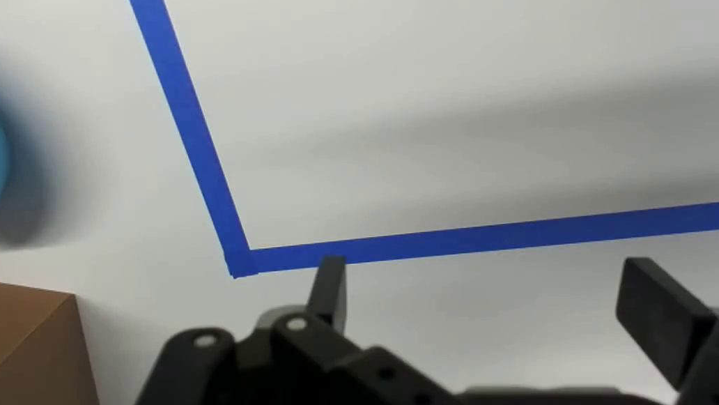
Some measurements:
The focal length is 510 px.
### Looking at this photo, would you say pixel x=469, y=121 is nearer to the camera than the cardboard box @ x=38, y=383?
Yes.

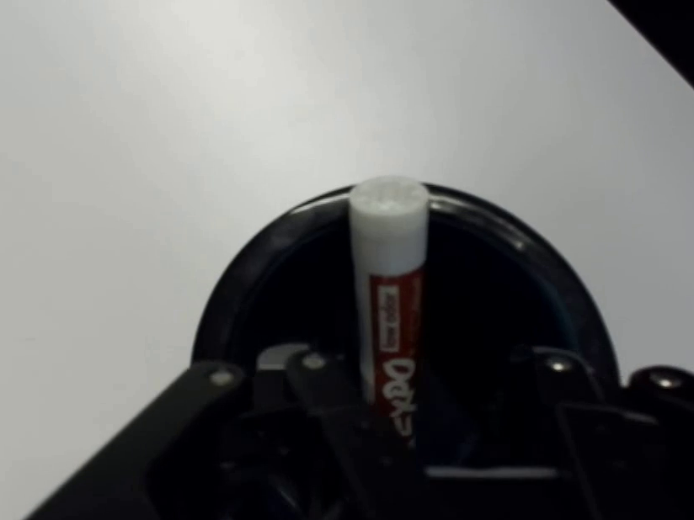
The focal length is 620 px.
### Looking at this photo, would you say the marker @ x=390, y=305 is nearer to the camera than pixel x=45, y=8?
Yes.

